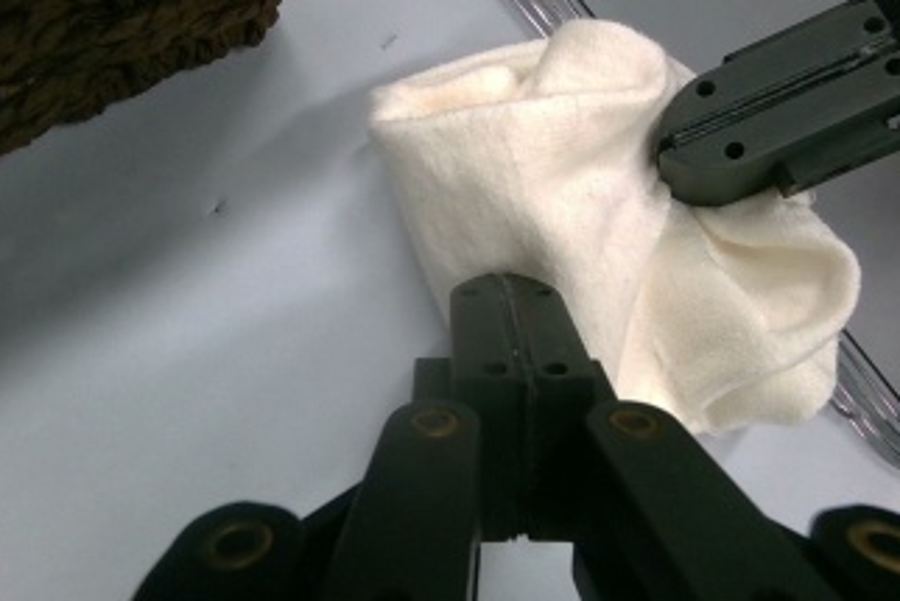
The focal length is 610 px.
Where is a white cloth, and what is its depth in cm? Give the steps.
Pixel: (711, 292)
Edge pixels: (379, 92), (843, 320)
Size in pixels = sqrt((843 - 379)**2 + (320 - 92)**2) = 517 px
Physical size ~ 8.4 cm
Distance = focal length * physical size / size in pixels = 610 * 8.4 / 517 = 9.9 cm
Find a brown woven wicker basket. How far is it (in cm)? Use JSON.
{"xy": [6, 40], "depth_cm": 8.0}
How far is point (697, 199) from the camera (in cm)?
11.4
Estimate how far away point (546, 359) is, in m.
0.07
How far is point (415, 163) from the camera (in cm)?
9.6
